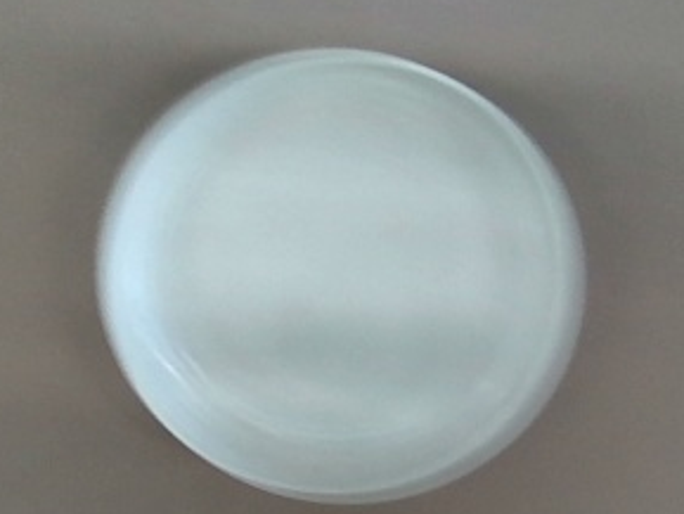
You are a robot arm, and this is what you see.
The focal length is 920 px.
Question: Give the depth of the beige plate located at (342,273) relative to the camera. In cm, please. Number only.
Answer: 40.7

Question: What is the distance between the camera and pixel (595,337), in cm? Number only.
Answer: 41.8

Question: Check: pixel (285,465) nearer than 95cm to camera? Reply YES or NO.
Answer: YES

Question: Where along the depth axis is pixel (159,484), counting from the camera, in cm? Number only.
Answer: 44.5

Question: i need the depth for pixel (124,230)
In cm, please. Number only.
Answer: 38.3

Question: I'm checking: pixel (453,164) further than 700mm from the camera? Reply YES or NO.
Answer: NO

